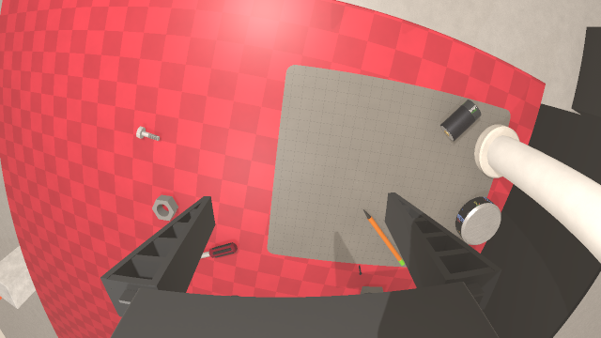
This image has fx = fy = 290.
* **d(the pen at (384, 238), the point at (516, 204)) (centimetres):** 58.6
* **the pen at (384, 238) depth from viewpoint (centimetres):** 47.9
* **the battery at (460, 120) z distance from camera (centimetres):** 38.3
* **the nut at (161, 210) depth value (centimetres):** 48.0
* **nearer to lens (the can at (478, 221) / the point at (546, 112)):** can at (478, 221)
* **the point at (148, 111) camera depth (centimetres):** 42.8
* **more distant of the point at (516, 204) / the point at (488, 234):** point at (516, 204)
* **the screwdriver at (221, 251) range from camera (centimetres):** 48.9
